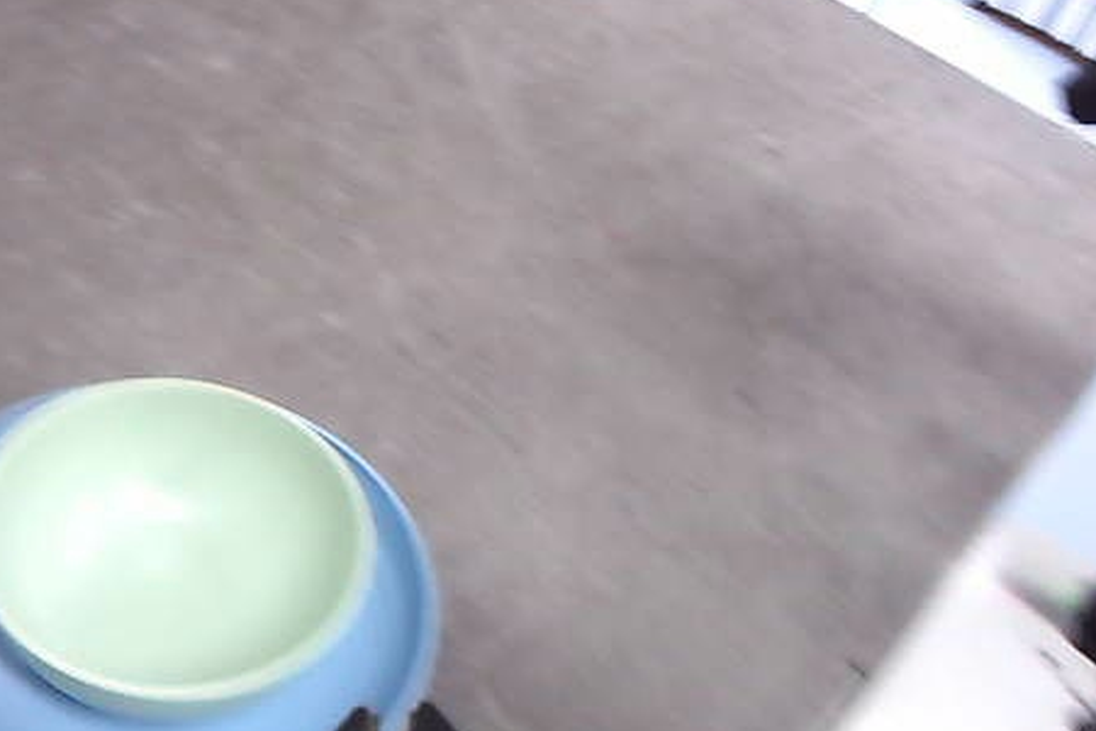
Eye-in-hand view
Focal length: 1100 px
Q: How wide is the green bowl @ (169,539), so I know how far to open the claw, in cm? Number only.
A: 13.2
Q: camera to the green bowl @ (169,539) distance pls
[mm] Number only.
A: 429
